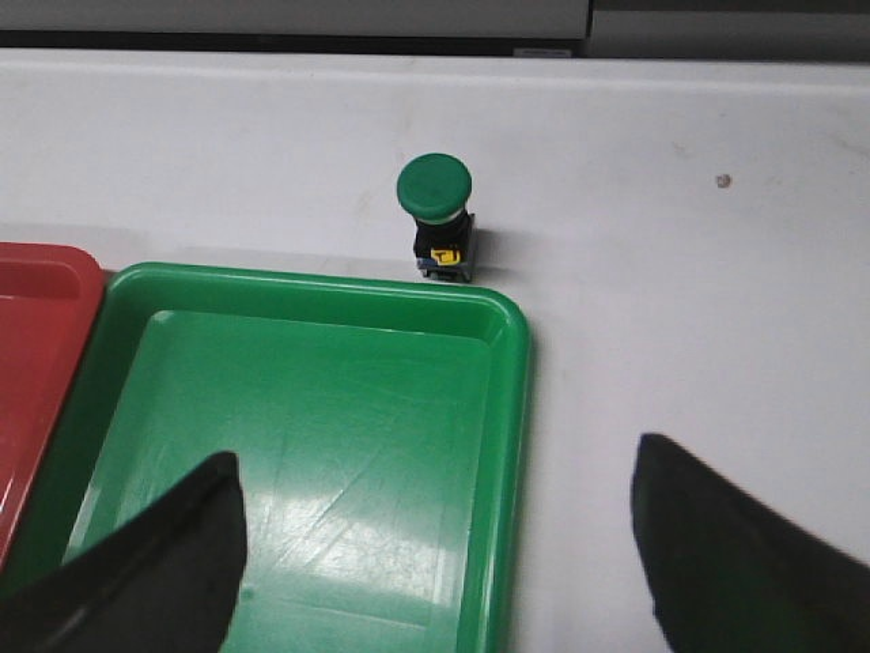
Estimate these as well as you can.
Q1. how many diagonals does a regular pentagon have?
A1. a regular pentagon has five diagonals.

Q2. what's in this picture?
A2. a view from above of a white surface with a green tray, part of a red tray and a small black piece with a round green top, with two dark gripper fingers at the bottom.

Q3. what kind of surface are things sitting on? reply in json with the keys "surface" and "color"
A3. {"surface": "flat, smooth tabletop", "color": "white"}

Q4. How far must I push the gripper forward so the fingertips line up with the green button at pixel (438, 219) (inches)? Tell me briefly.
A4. The green button at pixel (438, 219): 9.0 inches.

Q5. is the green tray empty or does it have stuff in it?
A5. the part of the green tray in view is empty.

